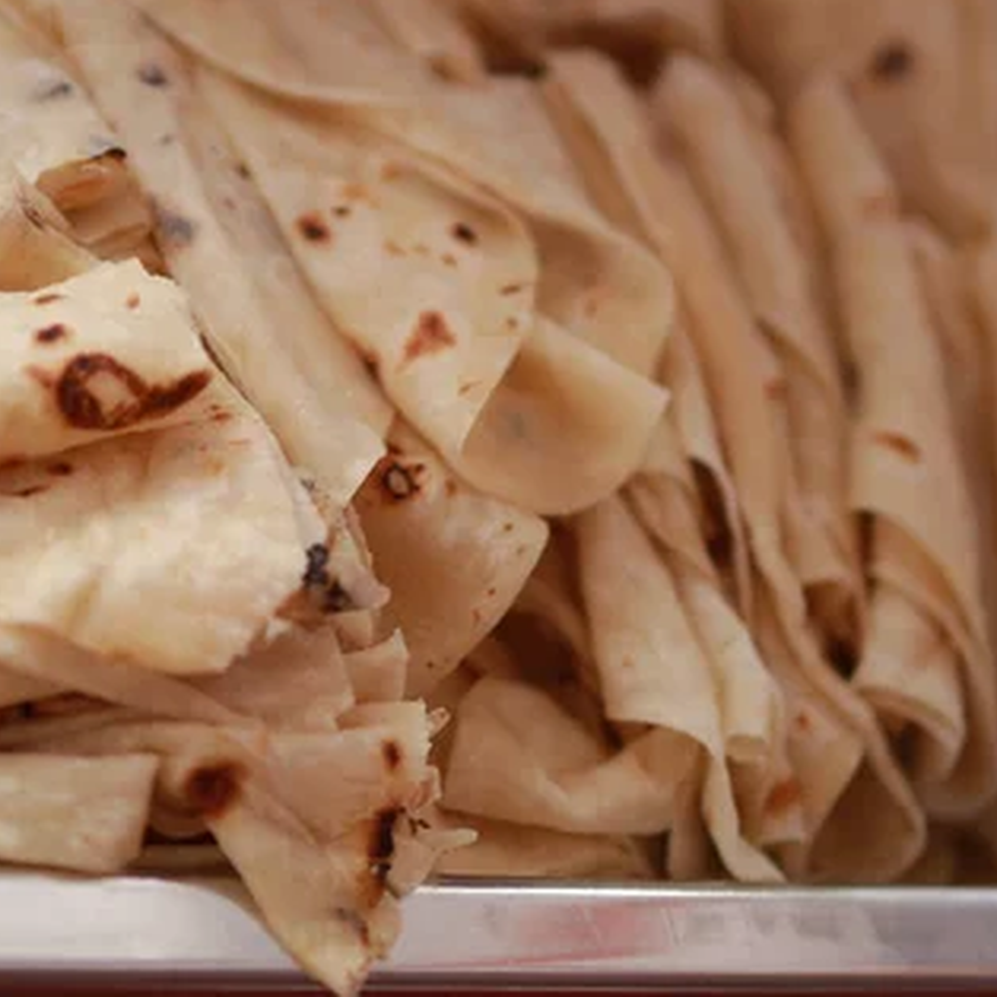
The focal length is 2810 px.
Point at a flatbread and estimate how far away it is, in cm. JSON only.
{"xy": [906, 474], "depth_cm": 59.3}
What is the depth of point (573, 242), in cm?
59.5
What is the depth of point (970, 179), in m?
0.694
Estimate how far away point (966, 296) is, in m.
0.664
